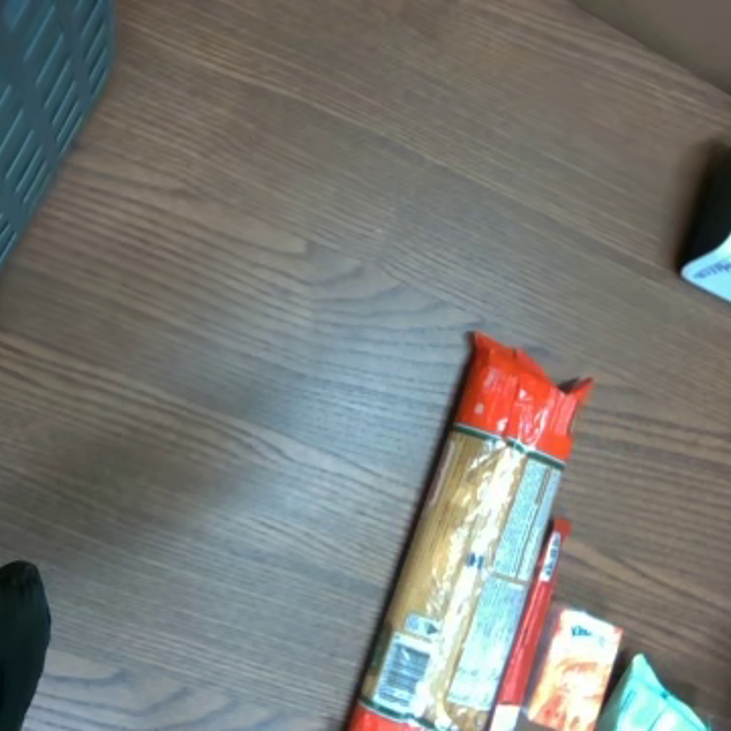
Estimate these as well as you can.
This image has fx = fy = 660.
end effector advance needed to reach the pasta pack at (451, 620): 0.227 meters
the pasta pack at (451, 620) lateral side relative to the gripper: right
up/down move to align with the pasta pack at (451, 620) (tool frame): down: 0.249 meters
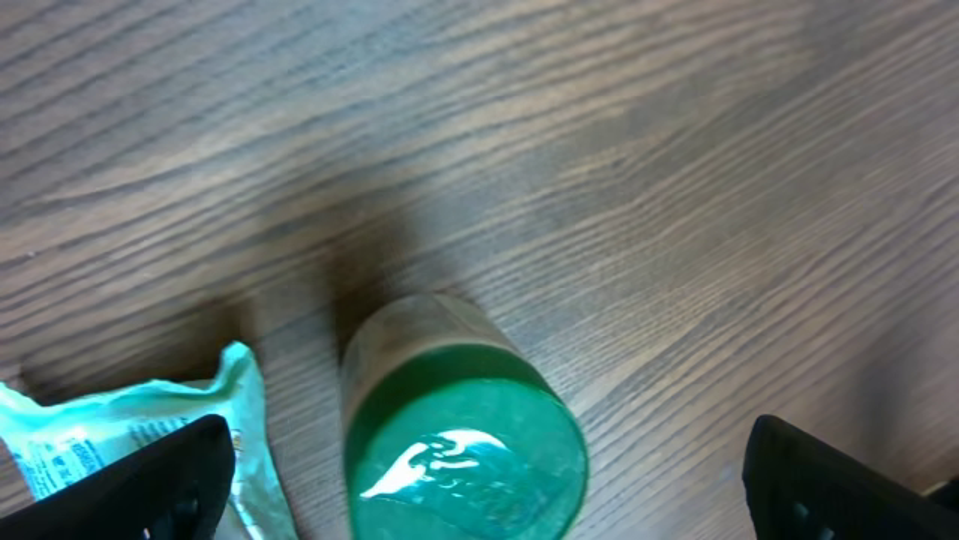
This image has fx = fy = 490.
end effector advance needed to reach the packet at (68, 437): 0.041 meters
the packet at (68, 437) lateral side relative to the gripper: left
